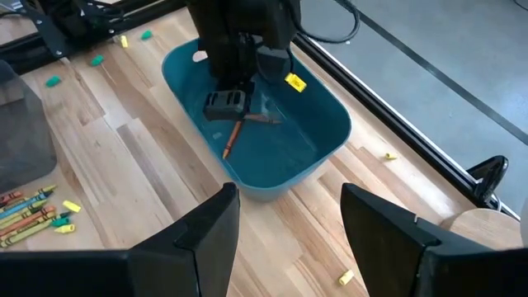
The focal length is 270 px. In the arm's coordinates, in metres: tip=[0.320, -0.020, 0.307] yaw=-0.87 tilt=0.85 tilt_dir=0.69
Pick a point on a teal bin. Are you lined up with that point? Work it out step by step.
Teal bin: at (279, 151)
Where the gripper would land if lowered straight down: (272, 263)
Error right in the image ≈ 0.011 m
Error up in the image ≈ 0.183 m
Image right, in the arm's axes = (cos(yaw), sin(yaw)) = (cos(-0.87), sin(-0.87)) = (0.645, -0.764)
Image up, in the arm's axes = (-sin(yaw), cos(yaw)) = (0.764, 0.645)
Move = error right × image right + error up × image up = 0.011 × (0.645, -0.764) + 0.183 × (0.764, 0.645) = (0.147, 0.110) m
Target = tip + move = (0.320, -0.020) + (0.147, 0.110) = (0.467, 0.090) m
Length of the move = √(0.147² + 0.110²) = 0.184 m
Lined up (within 0.02 m)? 0.184 ≥ 0.02, so no
